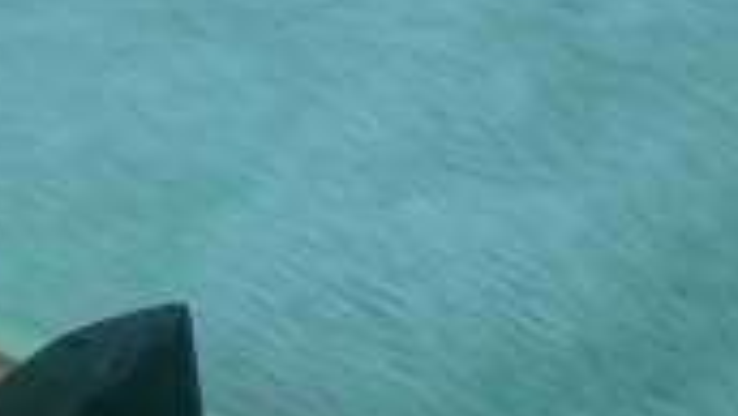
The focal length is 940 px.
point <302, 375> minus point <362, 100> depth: -2.3 centimetres.
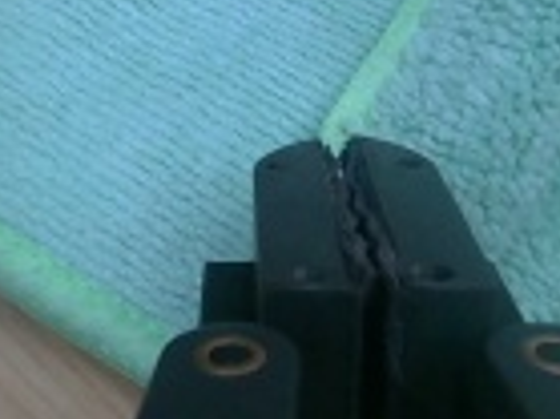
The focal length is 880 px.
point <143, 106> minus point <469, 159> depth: 2.5 centimetres.
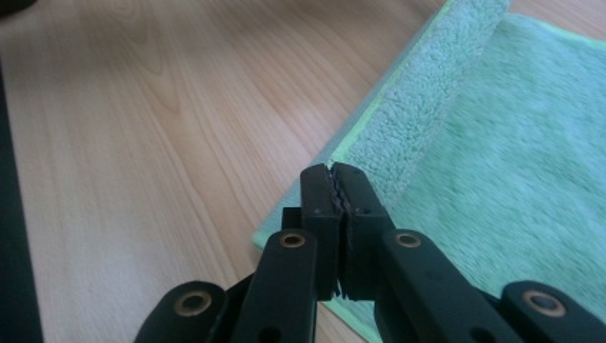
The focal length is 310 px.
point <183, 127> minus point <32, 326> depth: 5.1 centimetres.
